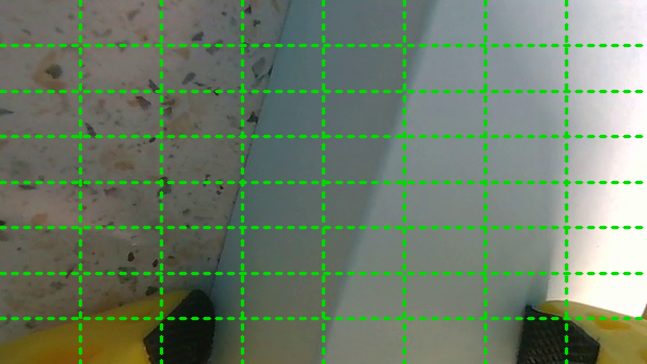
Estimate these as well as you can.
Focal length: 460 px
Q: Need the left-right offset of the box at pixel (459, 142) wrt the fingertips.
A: 13 mm to the right
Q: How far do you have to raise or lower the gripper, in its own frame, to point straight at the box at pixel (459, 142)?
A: 43 mm up
